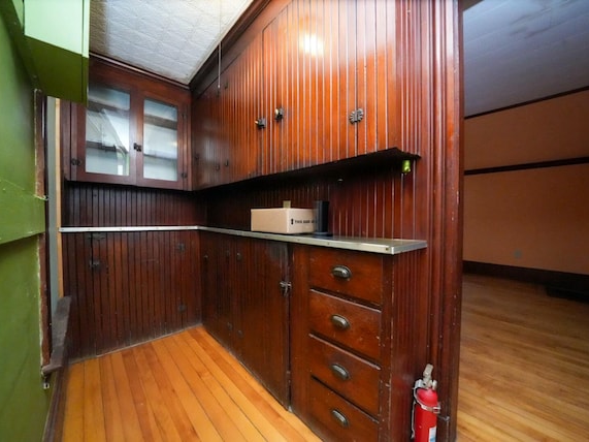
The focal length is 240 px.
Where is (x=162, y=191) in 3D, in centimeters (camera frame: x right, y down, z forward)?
(-140, -31, 250)

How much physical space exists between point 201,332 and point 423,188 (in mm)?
2441

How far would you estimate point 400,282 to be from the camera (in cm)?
99

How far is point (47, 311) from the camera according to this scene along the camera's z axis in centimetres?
113

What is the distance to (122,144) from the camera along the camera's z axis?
2184 mm

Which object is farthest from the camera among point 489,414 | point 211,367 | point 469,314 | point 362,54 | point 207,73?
point 469,314

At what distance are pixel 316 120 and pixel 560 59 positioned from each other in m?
3.54

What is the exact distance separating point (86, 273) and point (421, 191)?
2.65 metres

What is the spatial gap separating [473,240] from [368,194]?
4308 mm

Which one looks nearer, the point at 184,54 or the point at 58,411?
the point at 58,411

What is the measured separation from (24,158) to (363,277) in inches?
55.2

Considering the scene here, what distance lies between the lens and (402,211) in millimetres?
1200

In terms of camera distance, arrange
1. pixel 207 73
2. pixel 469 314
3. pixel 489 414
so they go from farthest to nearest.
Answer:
pixel 469 314 → pixel 207 73 → pixel 489 414

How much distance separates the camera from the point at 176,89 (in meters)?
2.47

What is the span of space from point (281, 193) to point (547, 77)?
4016mm

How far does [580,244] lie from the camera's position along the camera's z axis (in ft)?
11.2

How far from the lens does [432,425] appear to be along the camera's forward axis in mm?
997

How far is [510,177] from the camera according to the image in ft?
13.2

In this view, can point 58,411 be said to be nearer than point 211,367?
Yes

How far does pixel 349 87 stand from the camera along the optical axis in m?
1.13

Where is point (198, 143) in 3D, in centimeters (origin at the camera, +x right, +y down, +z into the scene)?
(-100, -82, 247)

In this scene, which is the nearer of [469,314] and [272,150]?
[272,150]

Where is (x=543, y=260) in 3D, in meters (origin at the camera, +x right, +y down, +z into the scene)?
(3.92, 0.62, 3.69)
